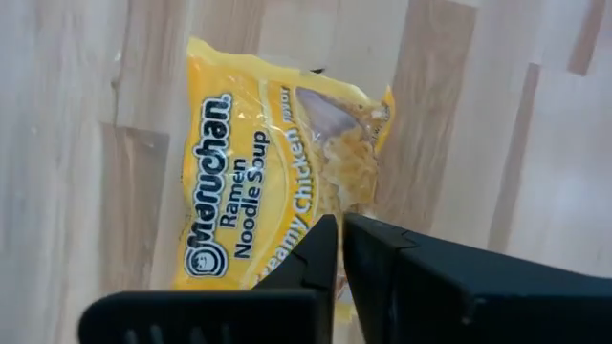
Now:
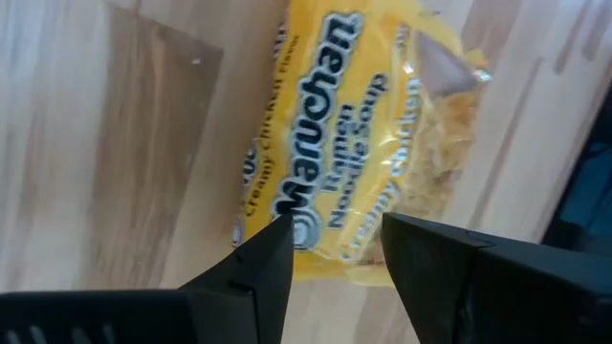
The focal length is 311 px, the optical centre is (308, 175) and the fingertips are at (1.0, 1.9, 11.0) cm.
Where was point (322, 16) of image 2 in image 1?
[201, 102]
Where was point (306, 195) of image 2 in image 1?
[206, 231]
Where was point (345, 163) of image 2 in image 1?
[238, 204]
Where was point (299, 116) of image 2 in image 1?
[200, 172]
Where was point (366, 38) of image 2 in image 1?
[239, 108]
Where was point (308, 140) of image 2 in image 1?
[210, 190]
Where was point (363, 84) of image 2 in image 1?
[248, 141]
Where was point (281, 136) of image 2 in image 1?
[188, 188]
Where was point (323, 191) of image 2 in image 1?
[222, 227]
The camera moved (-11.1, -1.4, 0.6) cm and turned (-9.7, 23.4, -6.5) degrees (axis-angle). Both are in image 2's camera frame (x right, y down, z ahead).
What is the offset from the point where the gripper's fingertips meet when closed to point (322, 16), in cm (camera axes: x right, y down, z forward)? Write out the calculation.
Same point in image 1: (201, 102)
Lens distortion: small
Corrected for the turn = (201, 102) rotated by (9.7, -23.4, 6.5) degrees = (25, -13)
Shift in x = 25 - 322 = -297 px
Pixels from centre = 25 - 308 = -283 px
Depth = (focal length * move right - pixels from centre * move ahead) / shift = (311 * (-11.1) - (-283) * 0.6) / (-297) = (-3452.1 - (-169.8)) / (-297) = -3282.3 / (-297) = 11.1 cm
Right of the camera = (x - centre x) * depth / focal length = (322 - 308) * 11.1 / 311 = 0.5 cm
Down from the camera = (y - centre y) * depth / focal length = (16 - 175) * 11.1 / 311 = -5.7 cm
Offset = (right, down, depth) - fingertips = (0.5, -5.7, 11.1) - (1.0, 1.9, 11.0) = (-0.5, -7.6, 0.1) cm
Would the fingertips close on that exact spot? no
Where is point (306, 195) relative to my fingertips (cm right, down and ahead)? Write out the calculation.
Same point in image 1: (206, 231)
Lens distortion: small
Corrected for the turn = (206, 231) rotated by (9.7, -23.4, 6.5) degrees = (31, 161)
Shift in x = 31 - 306 = -275 px
Pixels from centre = 31 - 308 = -277 px
Depth = (focal length * move right - pixels from centre * move ahead) / shift = (311 * (-11.1) - (-277) * 0.6) / (-275) = (-3452.1 - (-166.2)) / (-275) = -3285.9 / (-275) = 11.9 cm
Right of the camera = (x - centre x) * depth / focal length = (306 - 308) * 11.9 / 311 = -0.1 cm
Down from the camera = (y - centre y) * depth / focal length = (195 - 175) * 11.9 / 311 = 0.8 cm
Offset = (right, down, depth) - fingertips = (-0.1, 0.8, 11.9) - (1.0, 1.9, 11.0) = (-1.1, -1.1, 0.9) cm
Would the fingertips close on that exact spot? maybe
